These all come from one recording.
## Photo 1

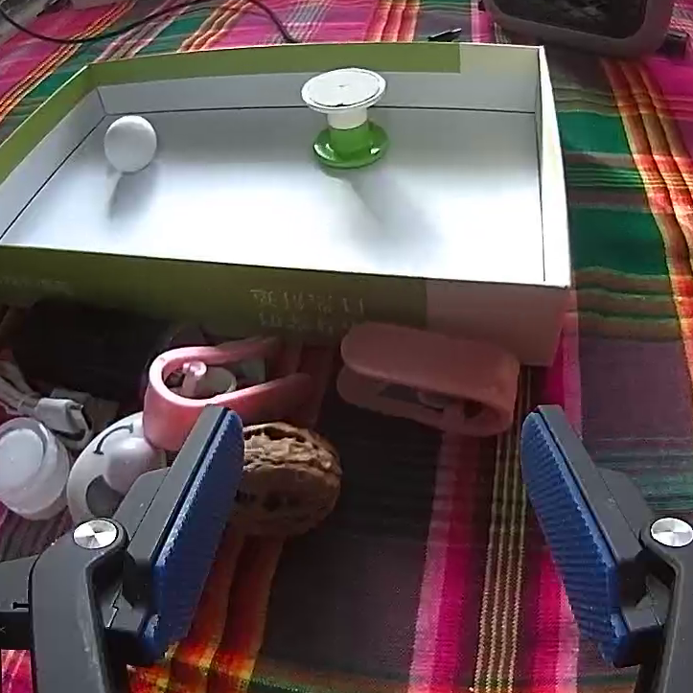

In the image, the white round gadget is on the left.
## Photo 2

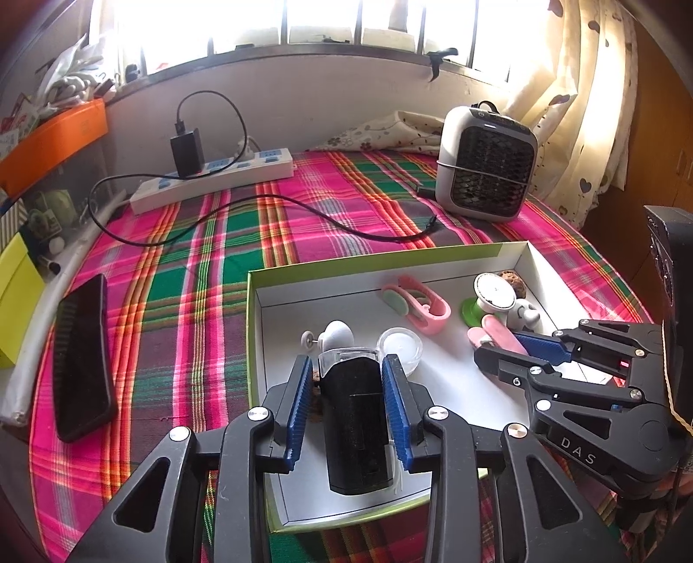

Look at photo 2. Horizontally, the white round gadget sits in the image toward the right.
